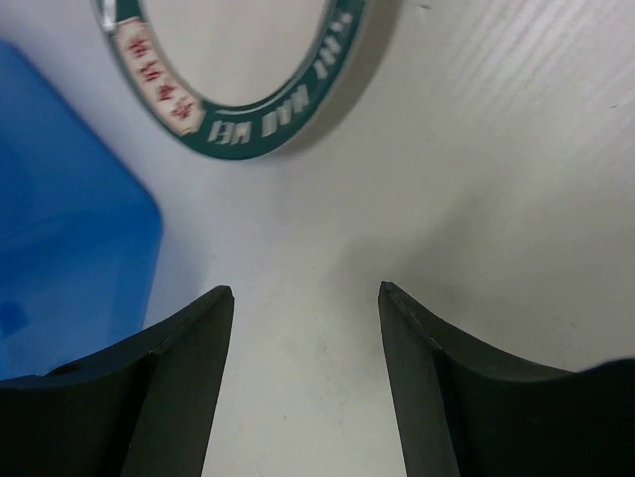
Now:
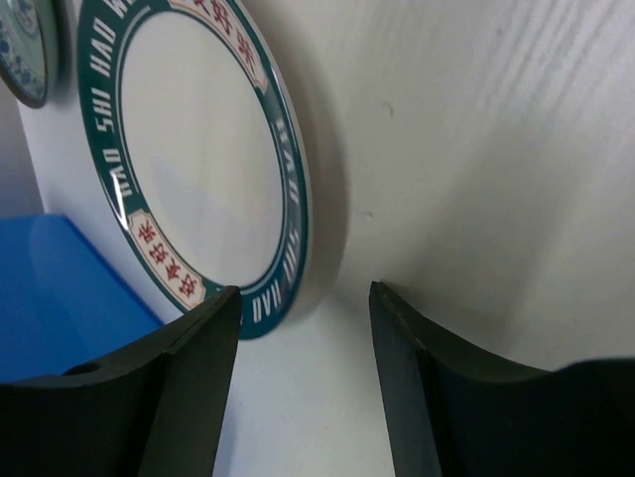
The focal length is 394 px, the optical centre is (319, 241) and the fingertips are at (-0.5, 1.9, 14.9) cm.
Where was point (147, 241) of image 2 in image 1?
[137, 56]
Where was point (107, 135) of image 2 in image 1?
out of view
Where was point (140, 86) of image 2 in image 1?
out of view
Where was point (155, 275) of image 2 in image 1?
[140, 96]
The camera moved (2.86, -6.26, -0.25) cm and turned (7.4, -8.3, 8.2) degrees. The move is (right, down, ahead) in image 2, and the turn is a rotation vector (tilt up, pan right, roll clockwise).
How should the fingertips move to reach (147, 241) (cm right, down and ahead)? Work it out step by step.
Match in image 1: (137, 56)
Lens distortion: small
Corrected for the turn = (137, 56) rotated by (-7.4, 8.3, -8.2) degrees = (190, 144)
Disparity in y = 144 - 241 = -97 px
Pixels from centre = 144 - 241 = -97 px
Depth = (focal length · move down - pixels from centre · move ahead) / disparity = (394 · (-6.26) - (-97) · (-0.25)) / (-97) = (-2466.44 - 24.25) / (-97) = -2490.69 / (-97) = 25.7 cm
Right of the camera = (x - centre x) · depth / focal length = (147 - 319) · 25.7 / 394 = -11.2 cm
Down from the camera = (y - centre y) · depth / focal length = (241 - 241) · 25.7 / 394 = 0.0 cm
From the fingertips = (right, down, depth) - fingertips = (-11.2, 0.0, 25.7) - (-0.5, 1.9, 14.9) = (-10.7, -1.9, 10.8) cm
If I closed now, would that point be between the fingertips? no
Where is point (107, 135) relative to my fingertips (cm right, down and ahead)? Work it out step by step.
Match in image 1: out of view, so can't triangulate
Depth ≈ 24.3 cm
Right of the camera = (x - centre x) · depth / focal length = (107 - 319) · 24.3 / 394 = -13.1 cm
Down from the camera = (y - centre y) · depth / focal length = (135 - 241) · 24.3 / 394 = -6.5 cm
From the fingertips = (right, down, depth) - fingertips = (-13.1, -6.5, 24.3) - (-0.5, 1.9, 14.9) = (-12.6, -8.4, 9.4) cm
If I closed now, would that point be between the fingertips? no
